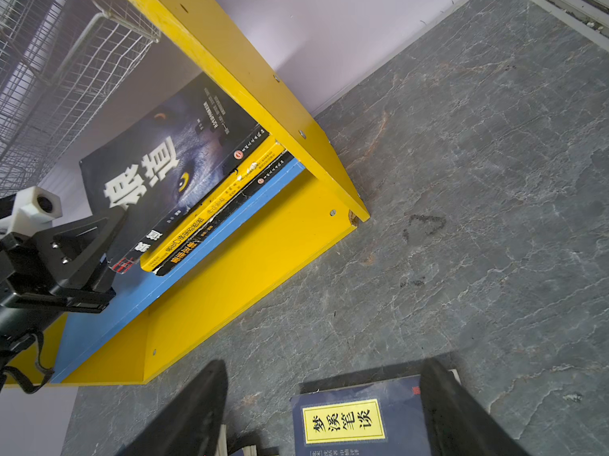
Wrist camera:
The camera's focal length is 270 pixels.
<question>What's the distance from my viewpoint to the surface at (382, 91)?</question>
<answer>around 42.9 cm</answer>
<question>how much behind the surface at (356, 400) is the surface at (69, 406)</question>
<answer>around 42.6 cm</answer>
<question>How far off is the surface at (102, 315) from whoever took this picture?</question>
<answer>around 40.6 cm</answer>
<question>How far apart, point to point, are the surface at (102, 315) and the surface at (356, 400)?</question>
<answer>around 36.6 cm</answer>
